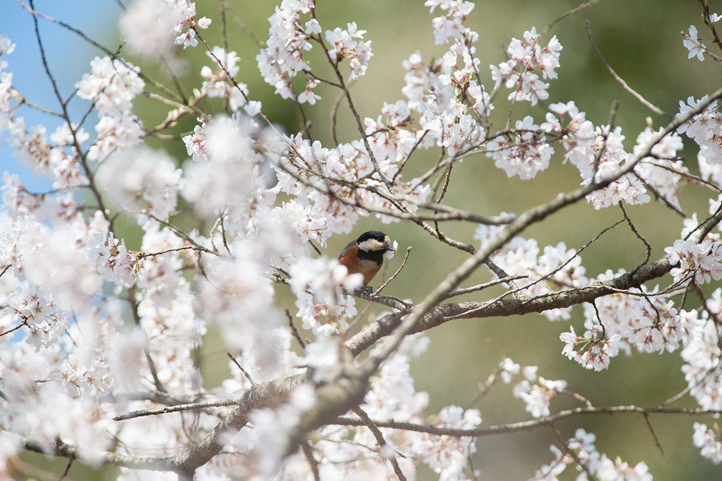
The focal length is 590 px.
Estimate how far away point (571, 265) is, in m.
0.558
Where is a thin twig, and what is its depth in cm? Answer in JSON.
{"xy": [623, 82], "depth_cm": 43.4}
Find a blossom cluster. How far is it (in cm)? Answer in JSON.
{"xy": [590, 463], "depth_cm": 60.8}
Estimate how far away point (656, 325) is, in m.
0.476
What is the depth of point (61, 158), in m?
0.593
